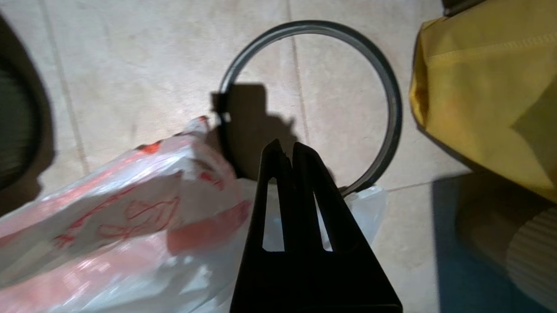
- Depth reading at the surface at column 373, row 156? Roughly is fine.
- 47 centimetres
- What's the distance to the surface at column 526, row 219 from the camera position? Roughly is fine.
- 41 centimetres
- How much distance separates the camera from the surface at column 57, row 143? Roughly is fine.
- 41 centimetres
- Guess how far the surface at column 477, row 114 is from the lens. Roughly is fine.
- 39 centimetres
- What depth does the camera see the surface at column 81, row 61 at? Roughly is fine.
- 40 centimetres
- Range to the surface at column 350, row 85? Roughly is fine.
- 45 centimetres
